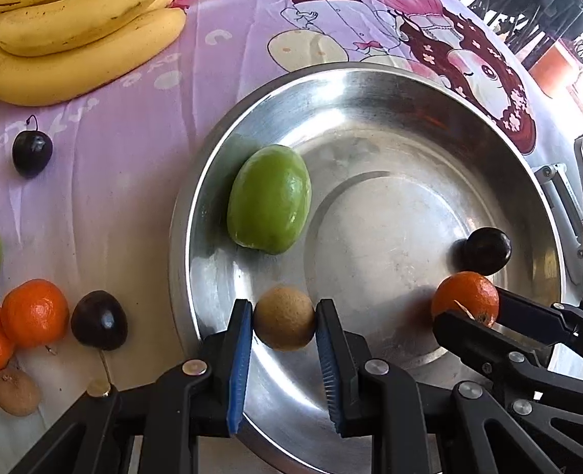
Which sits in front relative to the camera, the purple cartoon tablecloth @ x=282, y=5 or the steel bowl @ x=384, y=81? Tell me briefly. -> The steel bowl, by the look of it.
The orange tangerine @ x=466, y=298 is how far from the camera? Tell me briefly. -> I'd estimate 5.4 inches.
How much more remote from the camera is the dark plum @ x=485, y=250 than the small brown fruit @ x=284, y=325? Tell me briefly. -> The dark plum @ x=485, y=250 is 1.9 inches farther back.
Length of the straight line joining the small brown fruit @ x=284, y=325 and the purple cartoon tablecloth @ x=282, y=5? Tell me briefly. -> Somewhere around 10.4 inches.
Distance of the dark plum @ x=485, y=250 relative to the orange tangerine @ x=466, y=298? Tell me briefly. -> They're about 1.7 inches apart.
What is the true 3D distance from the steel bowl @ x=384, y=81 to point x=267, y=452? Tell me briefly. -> About 8.1 inches.
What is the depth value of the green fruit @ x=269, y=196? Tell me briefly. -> Around 5.2 inches.
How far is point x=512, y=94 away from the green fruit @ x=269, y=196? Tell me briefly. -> I get 11.6 inches.
